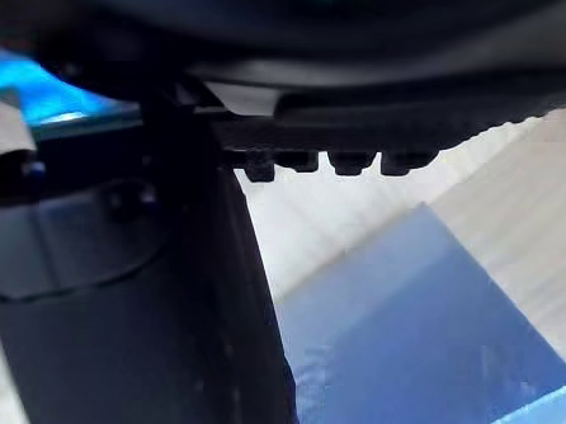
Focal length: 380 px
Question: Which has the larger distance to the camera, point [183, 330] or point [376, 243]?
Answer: Point [376, 243], by depth.

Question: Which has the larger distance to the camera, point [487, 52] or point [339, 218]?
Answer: Point [339, 218], by depth.

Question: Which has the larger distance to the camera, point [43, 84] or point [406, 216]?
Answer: Point [406, 216], by depth.

